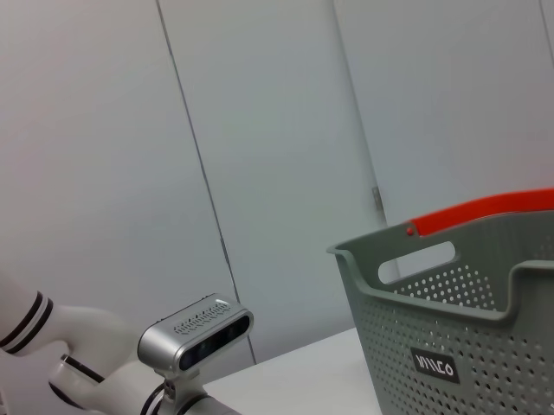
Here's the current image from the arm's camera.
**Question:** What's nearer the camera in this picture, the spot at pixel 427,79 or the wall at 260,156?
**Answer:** The spot at pixel 427,79

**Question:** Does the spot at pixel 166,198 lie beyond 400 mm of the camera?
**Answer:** Yes

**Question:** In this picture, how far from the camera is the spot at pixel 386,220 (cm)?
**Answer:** 101.1 cm

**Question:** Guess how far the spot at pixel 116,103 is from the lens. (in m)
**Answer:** 0.919 m

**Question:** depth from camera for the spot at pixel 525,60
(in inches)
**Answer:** 25.8 in

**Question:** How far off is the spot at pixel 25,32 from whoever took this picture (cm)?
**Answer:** 88.5 cm

